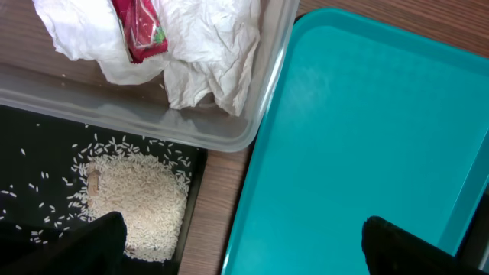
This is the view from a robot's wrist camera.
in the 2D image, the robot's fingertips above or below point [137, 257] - Above.
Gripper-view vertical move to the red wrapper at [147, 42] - Up.
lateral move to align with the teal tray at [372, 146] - 0.154 metres to the right.
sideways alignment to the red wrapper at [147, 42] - 0.087 metres to the left.
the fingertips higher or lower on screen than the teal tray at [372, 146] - Lower.
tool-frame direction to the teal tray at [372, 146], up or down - Down.
